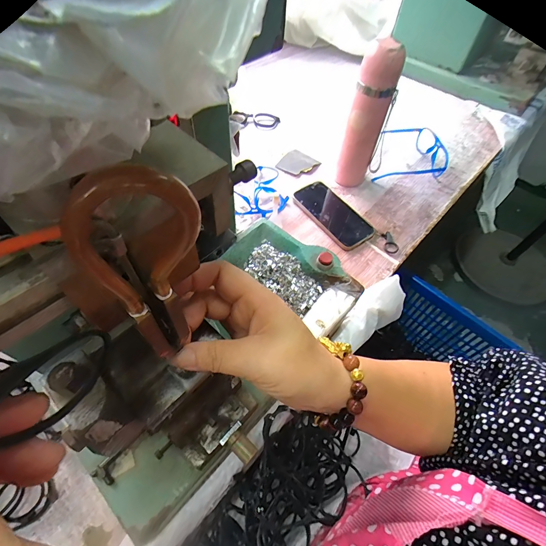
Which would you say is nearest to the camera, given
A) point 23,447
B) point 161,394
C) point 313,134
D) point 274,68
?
point 23,447

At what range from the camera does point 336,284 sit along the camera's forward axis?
0.42m

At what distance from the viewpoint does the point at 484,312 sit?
53.05 inches

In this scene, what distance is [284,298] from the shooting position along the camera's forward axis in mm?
404

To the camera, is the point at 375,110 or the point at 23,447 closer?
the point at 23,447

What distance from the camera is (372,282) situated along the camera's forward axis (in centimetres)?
50.2

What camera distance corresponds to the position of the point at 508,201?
1610 mm

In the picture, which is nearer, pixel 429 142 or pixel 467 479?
pixel 467 479

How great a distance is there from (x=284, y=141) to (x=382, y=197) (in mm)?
271

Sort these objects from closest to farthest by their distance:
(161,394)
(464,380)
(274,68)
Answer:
(161,394)
(464,380)
(274,68)

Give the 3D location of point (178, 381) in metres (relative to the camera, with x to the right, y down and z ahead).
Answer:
(-0.067, 0.077, 0.221)

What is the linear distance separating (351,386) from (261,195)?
442mm

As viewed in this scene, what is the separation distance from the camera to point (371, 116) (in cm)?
51.2

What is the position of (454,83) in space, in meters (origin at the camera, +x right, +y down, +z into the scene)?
(0.506, -0.529, 0.861)

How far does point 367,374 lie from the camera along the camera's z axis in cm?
23.4

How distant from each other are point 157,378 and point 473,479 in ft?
0.77

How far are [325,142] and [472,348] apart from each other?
75.1cm

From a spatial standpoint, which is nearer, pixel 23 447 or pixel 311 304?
pixel 23 447

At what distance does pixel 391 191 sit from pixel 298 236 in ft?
0.79

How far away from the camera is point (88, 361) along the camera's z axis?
0.22 meters

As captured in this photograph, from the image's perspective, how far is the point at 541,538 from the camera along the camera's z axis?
0.17 meters

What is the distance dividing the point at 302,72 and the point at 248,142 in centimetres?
56.4

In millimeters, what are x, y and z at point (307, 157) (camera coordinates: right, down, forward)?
(79, -258, 692)
